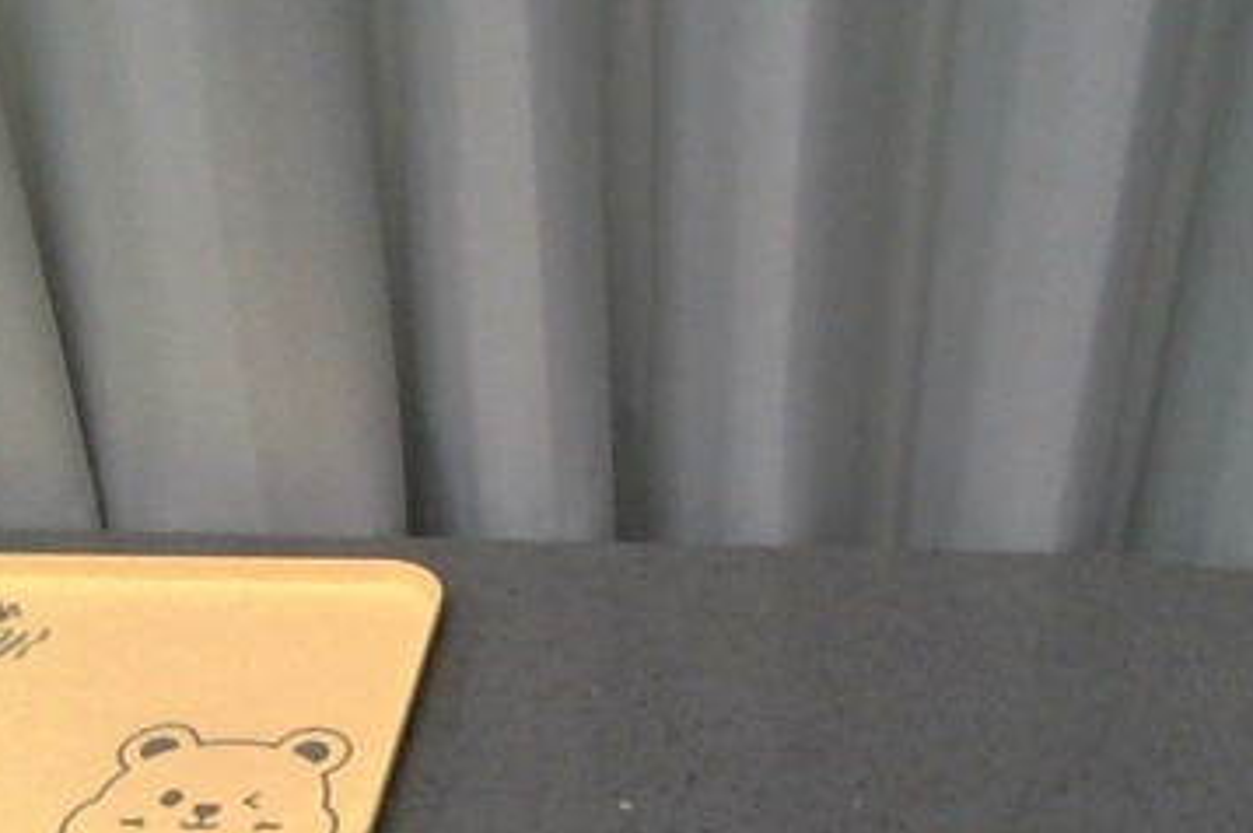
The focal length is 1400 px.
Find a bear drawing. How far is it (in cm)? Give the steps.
Pixel: (239, 799)
Opposite edges: (89, 800), (331, 806)
Apparent size = sqrt((331 - 89)**2 + (806 - 800)**2) = 242 px
Real size ~ 9.7 cm
Distance from the camera = focal length * real size / apparent size = 1400 * 9.7 / 242 = 56.1 cm
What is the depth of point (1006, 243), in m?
0.66
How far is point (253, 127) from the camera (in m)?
0.62
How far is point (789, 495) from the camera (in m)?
0.72
